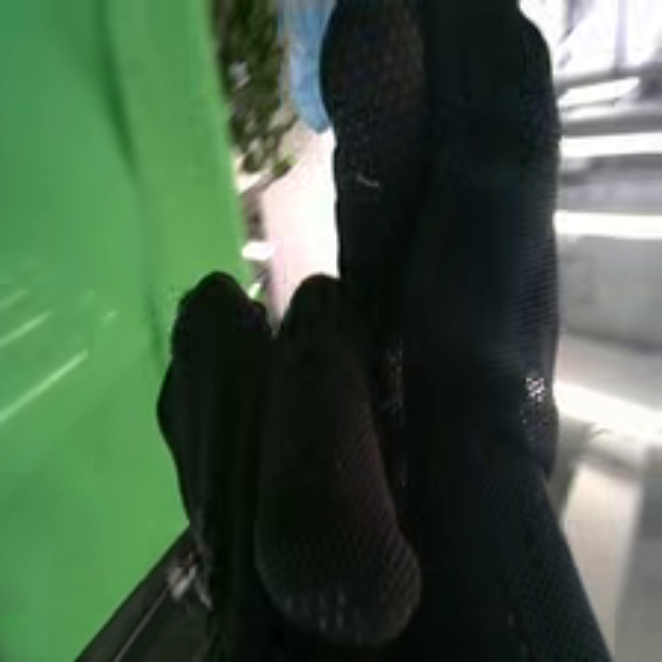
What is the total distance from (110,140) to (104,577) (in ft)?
2.483

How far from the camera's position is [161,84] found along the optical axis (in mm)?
1041

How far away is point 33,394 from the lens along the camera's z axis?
0.881 metres

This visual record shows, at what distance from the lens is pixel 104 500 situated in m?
1.026

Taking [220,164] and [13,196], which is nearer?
[13,196]

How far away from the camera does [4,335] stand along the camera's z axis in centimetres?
83.2

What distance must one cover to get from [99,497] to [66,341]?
286 mm

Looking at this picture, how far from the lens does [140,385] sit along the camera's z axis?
108.8cm

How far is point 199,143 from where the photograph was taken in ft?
3.701

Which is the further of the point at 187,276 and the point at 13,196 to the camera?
the point at 187,276

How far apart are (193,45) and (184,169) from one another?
225 mm

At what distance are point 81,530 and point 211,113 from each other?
83.4 cm

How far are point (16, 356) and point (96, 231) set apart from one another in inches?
10.26

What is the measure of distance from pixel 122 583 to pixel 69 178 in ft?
2.359

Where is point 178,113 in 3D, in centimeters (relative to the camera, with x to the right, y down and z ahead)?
(-50.6, -39.3, 108.0)

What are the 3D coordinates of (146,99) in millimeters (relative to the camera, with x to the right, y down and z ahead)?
(-581, -399, 1024)

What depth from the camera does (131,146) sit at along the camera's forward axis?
1026 millimetres

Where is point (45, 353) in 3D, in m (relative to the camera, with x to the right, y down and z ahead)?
(-0.783, 0.038, 0.898)

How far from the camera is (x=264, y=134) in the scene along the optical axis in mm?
2648

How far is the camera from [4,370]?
32.86 inches
